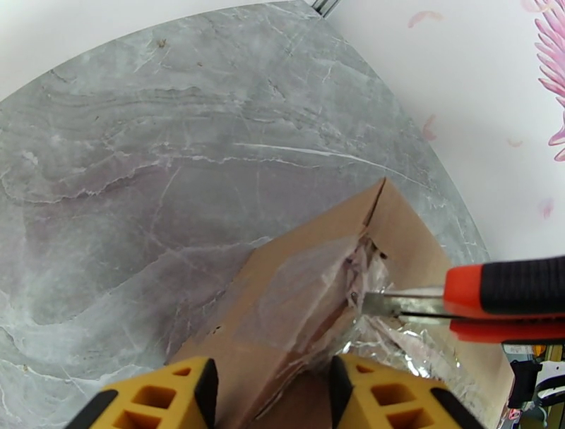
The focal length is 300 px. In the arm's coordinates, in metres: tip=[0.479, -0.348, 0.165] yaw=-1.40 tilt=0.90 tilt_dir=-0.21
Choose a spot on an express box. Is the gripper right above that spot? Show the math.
Express box: pixel (297, 303)
Where the gripper would land: (283, 366)
Error right in the image ≈ 0.009 m
Error up in the image ≈ 0.022 m
Image right, in the arm's axes = (cos(yaw), sin(yaw)) = (cos(-1.40), sin(-1.40)) = (0.170, -0.985)
Image up, in the arm's axes = (-sin(yaw), cos(yaw)) = (0.985, 0.170)
Move = error right · image right + error up · image up = 0.009 · (0.170, -0.985) + 0.022 · (0.985, 0.170) = (0.023, -0.005) m
Goal = tip + move = (0.479, -0.348) + (0.023, -0.005) = (0.502, -0.353) m
Distance to move = √(0.023² + (-0.005)²) = 0.024 m
Lined up (within 0.02 m)? 0.024 ≥ 0.02, so no
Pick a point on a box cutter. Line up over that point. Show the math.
Box cutter: pixel (505, 295)
Where the gripper would land: (283, 366)
Error right in the image ≈ 0.020 m
Error up in the image ≈ 0.016 m
Image right, in the arm's axes = (cos(yaw), sin(yaw)) = (cos(-1.40), sin(-1.40)) = (0.170, -0.985)
Image up, in the arm's axes = (-sin(yaw), cos(yaw)) = (0.985, 0.170)
Move = error right · image right + error up · image up = 0.020 · (0.170, -0.985) + 0.016 · (0.985, 0.170) = (0.019, -0.017) m
Goal = tip + move = (0.479, -0.348) + (0.019, -0.017) = (0.498, -0.365) m
Distance to move = √(0.019² + (-0.017)²) = 0.025 m
Lined up before moving (within 0.02 m)? 0.025 ≥ 0.02, so no
